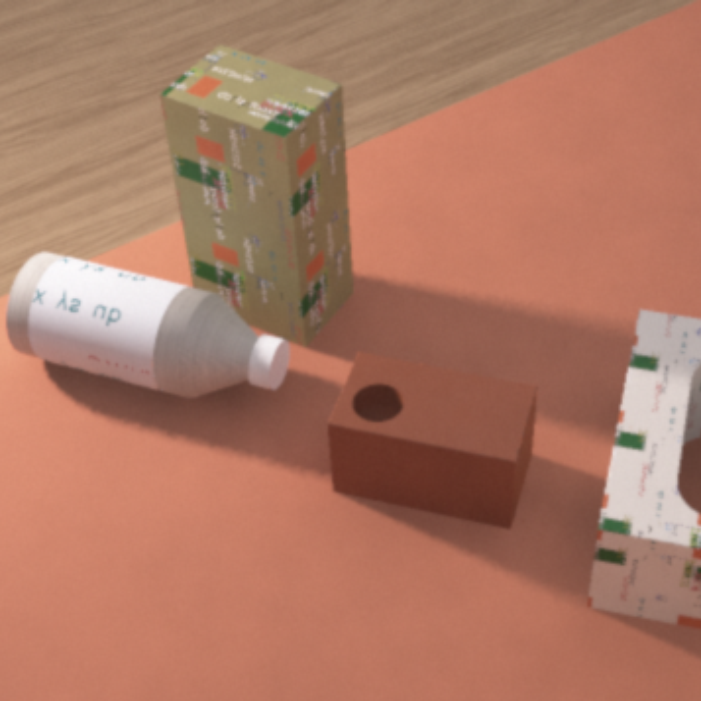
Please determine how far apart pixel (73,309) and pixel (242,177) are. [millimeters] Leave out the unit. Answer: 126
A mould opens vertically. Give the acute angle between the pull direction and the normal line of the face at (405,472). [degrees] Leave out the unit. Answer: 90
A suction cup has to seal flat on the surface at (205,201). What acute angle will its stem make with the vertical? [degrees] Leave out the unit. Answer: 90
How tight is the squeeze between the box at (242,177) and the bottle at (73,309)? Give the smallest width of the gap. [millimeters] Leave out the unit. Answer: 21
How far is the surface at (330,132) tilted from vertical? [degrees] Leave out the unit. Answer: 0
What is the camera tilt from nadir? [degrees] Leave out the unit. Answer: 45
